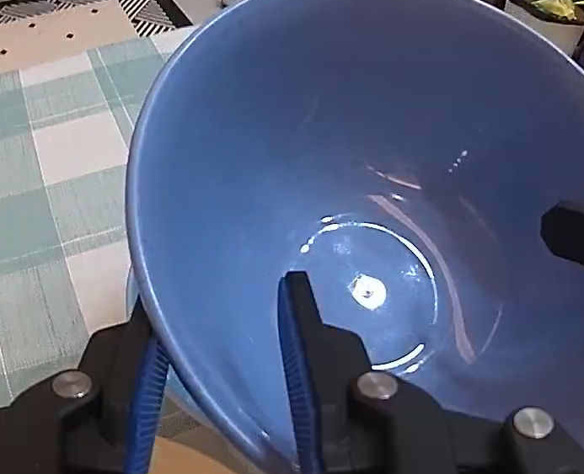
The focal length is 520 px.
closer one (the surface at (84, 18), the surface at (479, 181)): the surface at (479, 181)
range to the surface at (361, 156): 23.8 centimeters
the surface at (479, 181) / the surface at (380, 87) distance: 6.7 centimeters
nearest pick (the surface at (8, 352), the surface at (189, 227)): the surface at (189, 227)
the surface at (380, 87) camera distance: 22.7 centimeters
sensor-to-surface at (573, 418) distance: 16.4 centimeters
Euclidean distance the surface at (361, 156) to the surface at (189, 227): 10.9 centimeters
